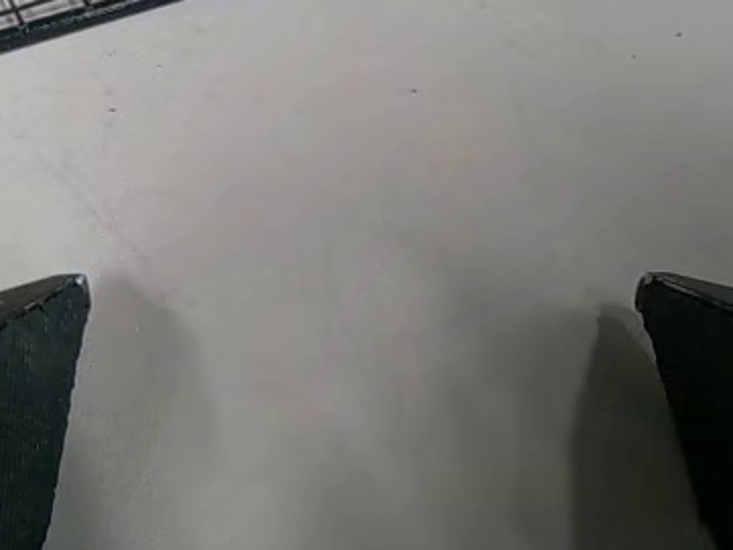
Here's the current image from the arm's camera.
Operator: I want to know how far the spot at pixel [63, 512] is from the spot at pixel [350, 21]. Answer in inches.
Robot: Around 3.8 inches, point to point.
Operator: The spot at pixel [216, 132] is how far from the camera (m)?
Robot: 0.124 meters, roughly.
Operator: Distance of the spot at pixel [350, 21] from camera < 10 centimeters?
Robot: No
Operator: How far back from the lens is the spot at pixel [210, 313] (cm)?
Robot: The spot at pixel [210, 313] sits about 10.4 centimeters away.
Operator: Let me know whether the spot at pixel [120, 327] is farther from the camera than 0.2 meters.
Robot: No
